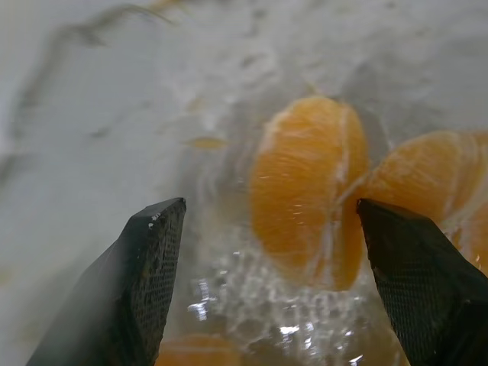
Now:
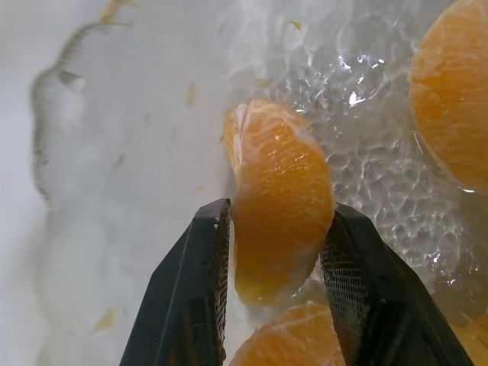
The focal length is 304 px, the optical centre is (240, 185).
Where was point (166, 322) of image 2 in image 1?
on the gripper
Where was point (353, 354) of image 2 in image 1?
on the gripper
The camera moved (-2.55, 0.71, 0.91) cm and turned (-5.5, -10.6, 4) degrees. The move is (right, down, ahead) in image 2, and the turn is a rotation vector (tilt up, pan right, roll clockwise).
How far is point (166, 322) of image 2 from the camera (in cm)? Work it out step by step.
In image 1: it moves with the camera, so can't triangulate
Estimated depth ~ 5.9 cm
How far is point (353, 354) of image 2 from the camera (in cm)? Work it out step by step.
In image 1: it moves with the camera, so can't triangulate
Estimated depth ~ 6.9 cm
